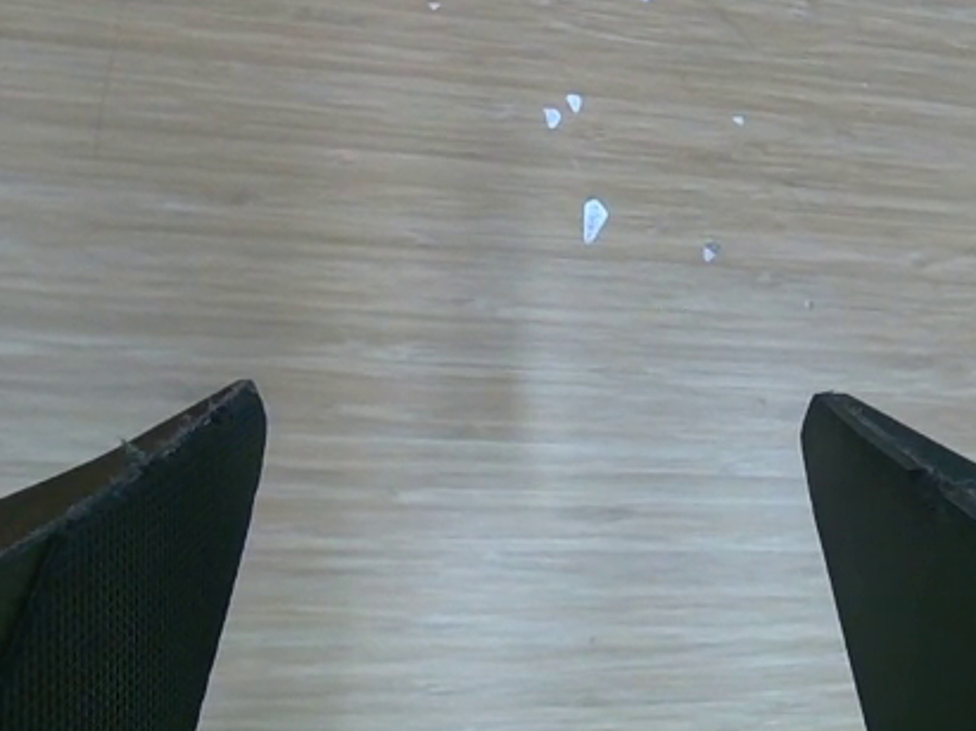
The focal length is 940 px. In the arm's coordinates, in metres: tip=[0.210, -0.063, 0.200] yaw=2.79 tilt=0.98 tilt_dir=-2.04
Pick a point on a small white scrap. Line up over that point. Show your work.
Small white scrap: pixel (594, 214)
Spot straight below the gripper: (452, 396)
Offset right in the image ≈ 0.052 m
Offset up in the image ≈ 0.068 m
Image right, in the arm's axes = (cos(yaw), sin(yaw)) = (cos(2.79), sin(2.79)) = (-0.939, 0.344)
Image up, in the arm's axes = (-sin(yaw), cos(yaw)) = (-0.344, -0.939)
Move = offset right × image right + offset up × image up = 0.052 × (-0.939, 0.344) + 0.068 × (-0.344, -0.939) = (-0.072, -0.046) m
New position = tip + move = (0.210, -0.063) + (-0.072, -0.046) = (0.138, -0.109) m
Length of the move = √((-0.072)² + (-0.046)²) = 0.085 m
Lined up before moving (within 0.02 m)? 0.085 ≥ 0.02, so no
